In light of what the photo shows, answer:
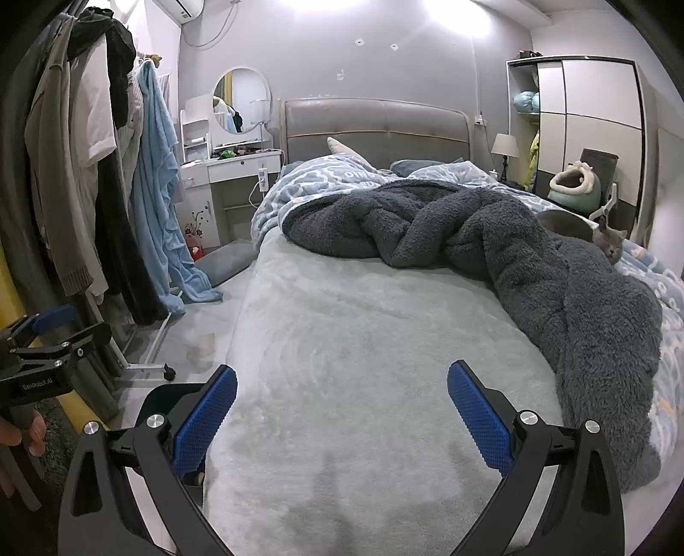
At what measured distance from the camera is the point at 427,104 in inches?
66.54

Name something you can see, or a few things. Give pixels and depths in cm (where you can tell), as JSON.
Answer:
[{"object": "grey cat", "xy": [611, 242]}, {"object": "dark fleece blanket", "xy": [492, 240], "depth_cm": 36.0}, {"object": "white dresser", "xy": [231, 171], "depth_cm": 145.8}, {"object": "grey-green bed sheet", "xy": [368, 342], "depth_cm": 31.9}, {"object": "wheeled clothes rack", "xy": [158, 341], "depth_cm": 92.5}]

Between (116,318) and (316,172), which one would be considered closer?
(116,318)

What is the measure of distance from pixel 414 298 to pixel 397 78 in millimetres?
2069

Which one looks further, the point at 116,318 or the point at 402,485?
the point at 116,318

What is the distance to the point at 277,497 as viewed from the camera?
155 millimetres

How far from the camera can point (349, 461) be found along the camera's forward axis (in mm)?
184

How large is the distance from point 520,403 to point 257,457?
0.878 feet

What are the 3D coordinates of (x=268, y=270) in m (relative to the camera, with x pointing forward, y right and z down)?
(0.530, -0.150, -0.037)

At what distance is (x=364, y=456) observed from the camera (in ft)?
0.619

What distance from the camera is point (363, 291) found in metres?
0.428

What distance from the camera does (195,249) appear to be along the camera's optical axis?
155.8 cm

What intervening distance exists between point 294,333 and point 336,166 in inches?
39.05

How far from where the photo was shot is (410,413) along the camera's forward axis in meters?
0.225

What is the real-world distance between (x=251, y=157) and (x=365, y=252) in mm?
1338

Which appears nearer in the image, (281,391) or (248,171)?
(281,391)

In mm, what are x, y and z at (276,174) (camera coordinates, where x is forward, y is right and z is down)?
(1559, -421, -734)

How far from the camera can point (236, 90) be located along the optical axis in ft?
4.638
